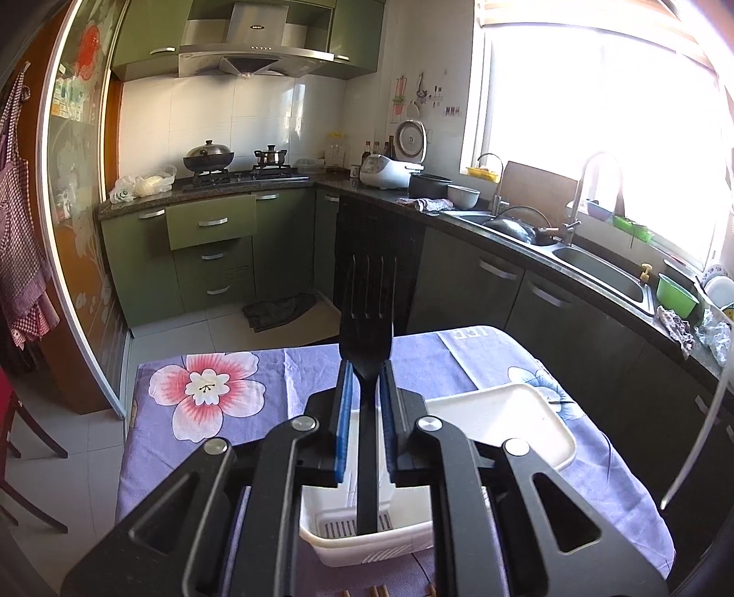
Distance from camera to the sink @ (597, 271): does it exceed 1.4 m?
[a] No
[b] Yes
[a] No
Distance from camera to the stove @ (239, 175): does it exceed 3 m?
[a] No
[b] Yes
[a] No
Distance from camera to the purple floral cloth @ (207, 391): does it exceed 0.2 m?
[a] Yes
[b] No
[a] Yes
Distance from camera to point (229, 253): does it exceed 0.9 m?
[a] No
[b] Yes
[b] Yes
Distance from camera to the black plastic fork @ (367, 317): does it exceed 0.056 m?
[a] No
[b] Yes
[b] Yes
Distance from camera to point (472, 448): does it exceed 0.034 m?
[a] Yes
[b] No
[a] Yes
